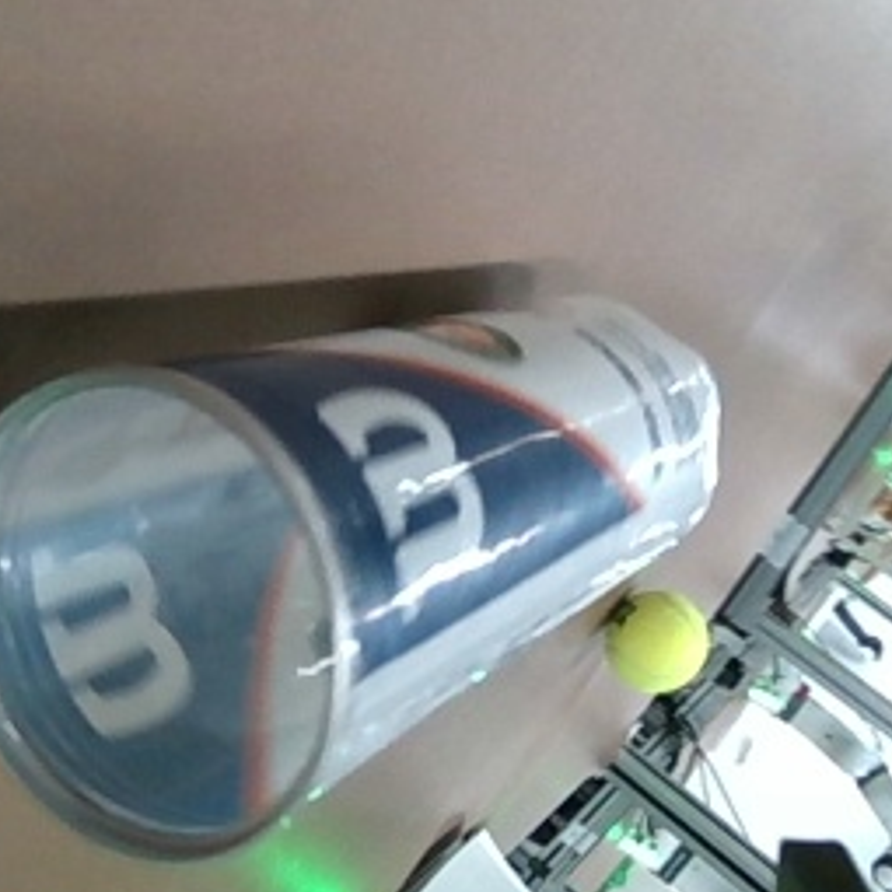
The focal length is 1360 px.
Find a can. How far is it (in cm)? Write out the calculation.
Position in the image: (222, 568)
Opposite edges: (305, 343), (368, 758)
Size in pixels = √((368 - 305)² + (758 - 343)²) = 420 px
Actual size ≈ 7.0 cm
Depth = focal length × actual size / size in pixels = 1360 × 7.0 / 420 = 22.7 cm
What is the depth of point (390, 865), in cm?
78.8
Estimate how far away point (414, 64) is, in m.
0.25
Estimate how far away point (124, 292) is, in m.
0.22
